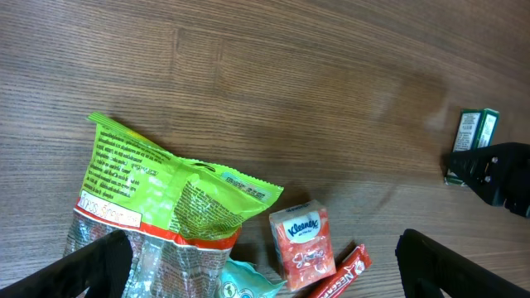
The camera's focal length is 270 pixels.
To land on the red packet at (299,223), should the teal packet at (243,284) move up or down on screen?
up
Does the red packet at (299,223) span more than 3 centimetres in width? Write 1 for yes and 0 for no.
1
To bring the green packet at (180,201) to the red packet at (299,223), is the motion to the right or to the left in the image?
right
